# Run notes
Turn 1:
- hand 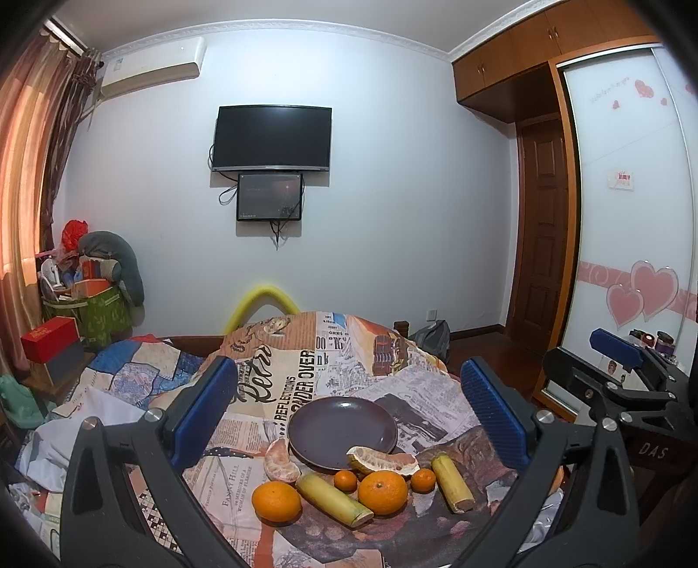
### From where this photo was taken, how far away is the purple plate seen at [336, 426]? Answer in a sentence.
The depth of the purple plate seen at [336, 426] is 0.450 m.

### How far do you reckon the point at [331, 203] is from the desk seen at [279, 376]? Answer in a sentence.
From the point at [331, 203] to the desk seen at [279, 376] it is 1.267 m.

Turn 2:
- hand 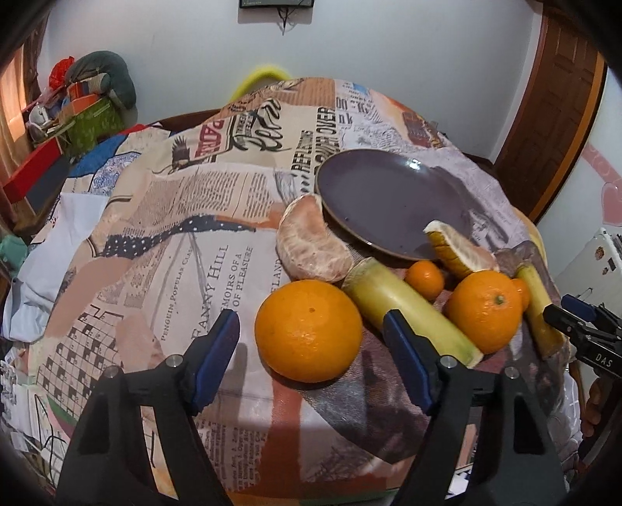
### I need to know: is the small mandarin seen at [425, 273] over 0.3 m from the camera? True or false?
False.

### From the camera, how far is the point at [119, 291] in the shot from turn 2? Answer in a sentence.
From where the picture was taken, the point at [119, 291] in the shot from turn 2 is about 0.163 m away.

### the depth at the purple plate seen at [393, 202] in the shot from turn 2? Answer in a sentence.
The distance between the lens and the purple plate seen at [393, 202] in the shot from turn 2 is 0.265 m.

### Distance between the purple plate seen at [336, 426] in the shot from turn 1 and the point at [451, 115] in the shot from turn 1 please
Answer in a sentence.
The purple plate seen at [336, 426] in the shot from turn 1 and the point at [451, 115] in the shot from turn 1 are 2.254 m apart.

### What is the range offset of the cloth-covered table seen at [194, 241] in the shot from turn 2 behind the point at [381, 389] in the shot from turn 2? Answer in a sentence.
Along the optical axis, the cloth-covered table seen at [194, 241] in the shot from turn 2 is offset behind the point at [381, 389] in the shot from turn 2 by 0.060 m.

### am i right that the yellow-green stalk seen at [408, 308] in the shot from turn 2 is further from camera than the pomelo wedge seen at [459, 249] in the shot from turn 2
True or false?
False.

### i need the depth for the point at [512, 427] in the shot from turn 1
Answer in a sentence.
The range from the camera to the point at [512, 427] in the shot from turn 1 is 0.069 m.

